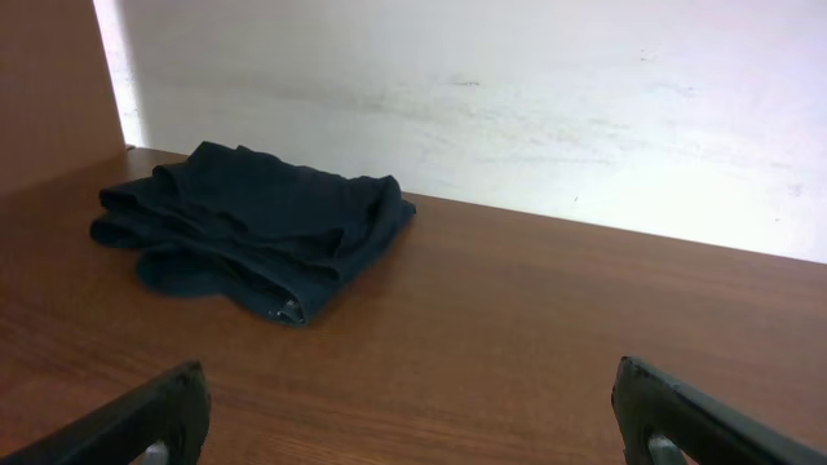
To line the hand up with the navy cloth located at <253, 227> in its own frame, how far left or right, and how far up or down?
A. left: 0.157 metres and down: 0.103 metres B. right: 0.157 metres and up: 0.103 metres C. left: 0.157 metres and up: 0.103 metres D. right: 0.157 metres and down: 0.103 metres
A
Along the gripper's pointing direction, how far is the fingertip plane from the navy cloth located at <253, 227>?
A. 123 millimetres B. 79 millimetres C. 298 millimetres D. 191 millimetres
C
